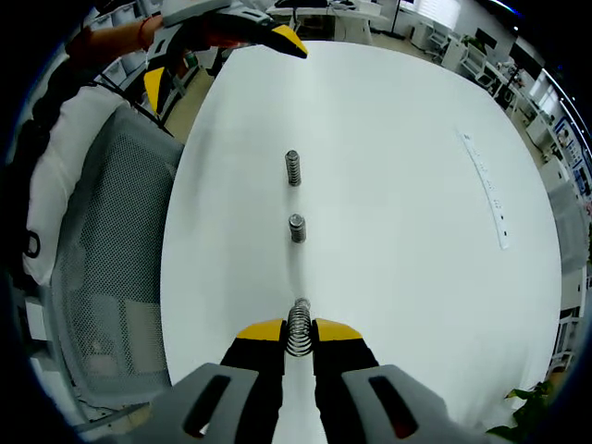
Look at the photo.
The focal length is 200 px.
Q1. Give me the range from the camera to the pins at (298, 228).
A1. 18.1 cm

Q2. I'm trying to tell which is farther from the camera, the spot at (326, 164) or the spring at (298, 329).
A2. the spot at (326, 164)

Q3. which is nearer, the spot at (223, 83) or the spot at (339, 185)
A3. the spot at (339, 185)

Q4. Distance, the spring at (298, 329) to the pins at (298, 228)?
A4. 9.5 cm

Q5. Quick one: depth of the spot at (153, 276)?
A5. 24.5 cm

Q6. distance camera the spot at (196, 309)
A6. 20.8 cm

